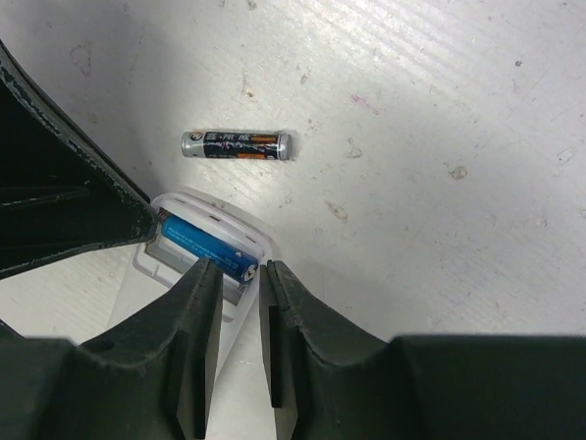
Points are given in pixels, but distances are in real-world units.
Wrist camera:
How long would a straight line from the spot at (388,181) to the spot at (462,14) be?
5.9 centimetres
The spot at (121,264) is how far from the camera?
19.0 centimetres
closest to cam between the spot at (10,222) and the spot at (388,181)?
The spot at (10,222)
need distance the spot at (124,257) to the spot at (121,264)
0.4 centimetres
